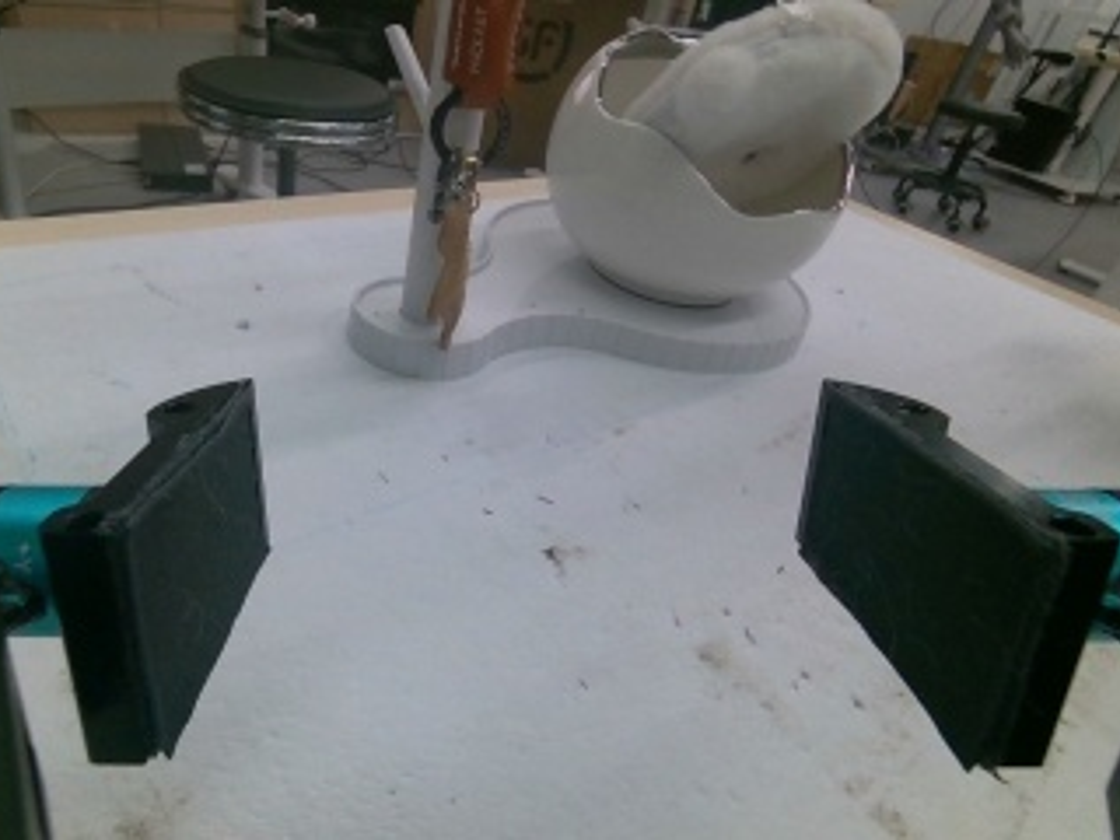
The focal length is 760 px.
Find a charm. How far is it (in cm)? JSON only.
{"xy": [449, 264], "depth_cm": 28.5}
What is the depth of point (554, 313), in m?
0.33
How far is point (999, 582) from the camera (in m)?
0.07
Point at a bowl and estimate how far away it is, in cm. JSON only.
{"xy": [677, 197], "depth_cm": 30.3}
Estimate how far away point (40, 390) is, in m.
0.24
